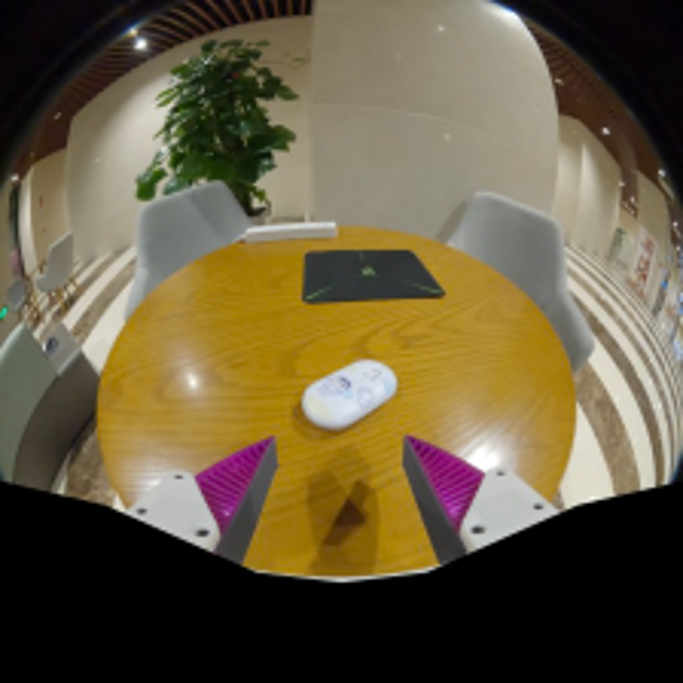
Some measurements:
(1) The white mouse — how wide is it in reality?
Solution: 4.8 cm
